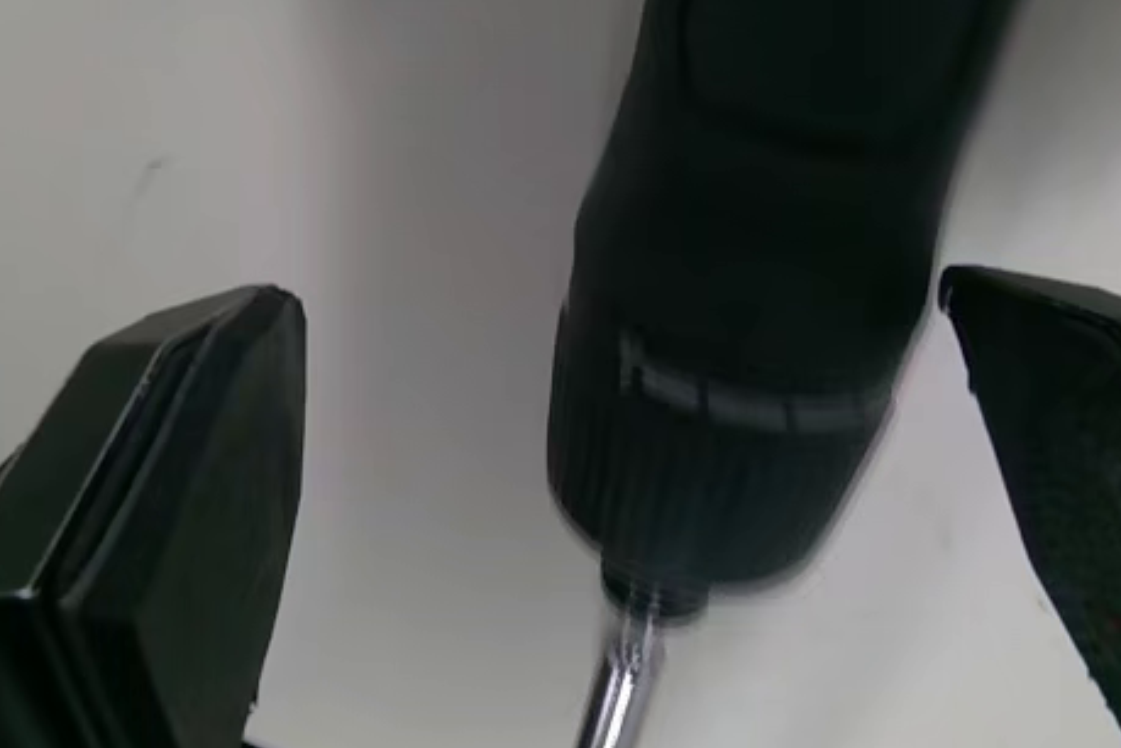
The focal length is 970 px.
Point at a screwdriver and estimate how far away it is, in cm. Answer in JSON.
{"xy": [772, 138], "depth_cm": 8.9}
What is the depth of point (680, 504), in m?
0.099
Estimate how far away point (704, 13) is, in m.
0.087
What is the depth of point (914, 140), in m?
0.087
